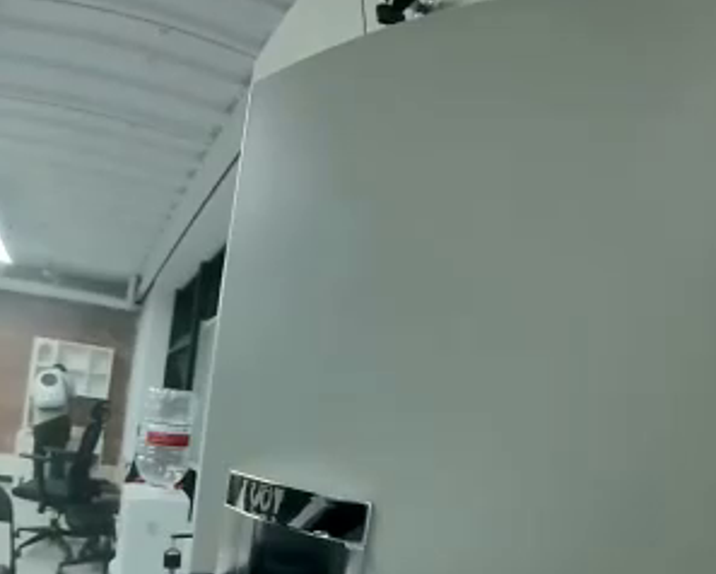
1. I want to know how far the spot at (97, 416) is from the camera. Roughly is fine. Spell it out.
Two hundred six centimetres.
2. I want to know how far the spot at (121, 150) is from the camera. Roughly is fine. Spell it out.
Two hundred eighteen centimetres.
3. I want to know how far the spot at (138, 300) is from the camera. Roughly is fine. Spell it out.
Four hundred eleven centimetres.
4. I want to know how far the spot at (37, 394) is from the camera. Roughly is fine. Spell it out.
Two hundred forty centimetres.
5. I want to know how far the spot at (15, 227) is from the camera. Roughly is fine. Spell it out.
Two hundred seventy-one centimetres.
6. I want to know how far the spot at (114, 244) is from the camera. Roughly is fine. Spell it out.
Three hundred thirty-six centimetres.
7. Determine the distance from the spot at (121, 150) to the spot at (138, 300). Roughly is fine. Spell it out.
Two hundred fifty-three centimetres.
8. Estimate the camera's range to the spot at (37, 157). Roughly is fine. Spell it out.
Two hundred centimetres.
